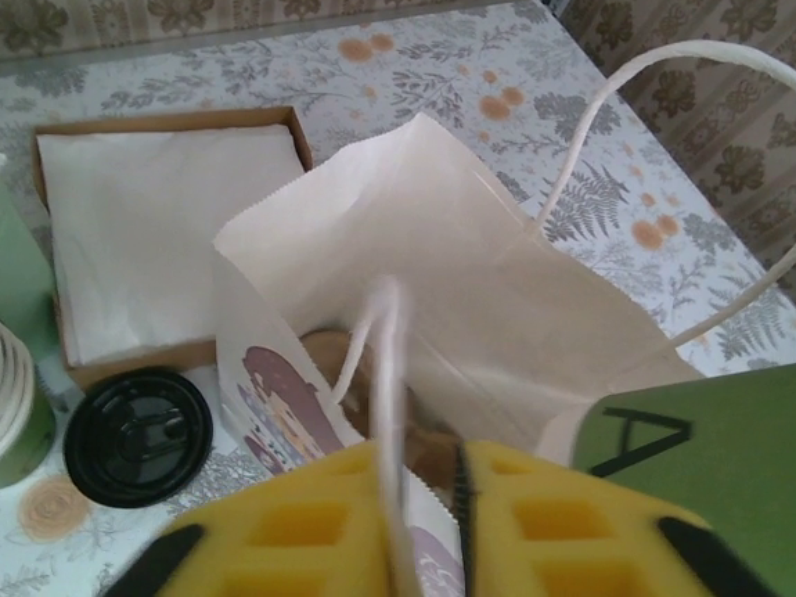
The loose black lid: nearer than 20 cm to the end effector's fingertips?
No.
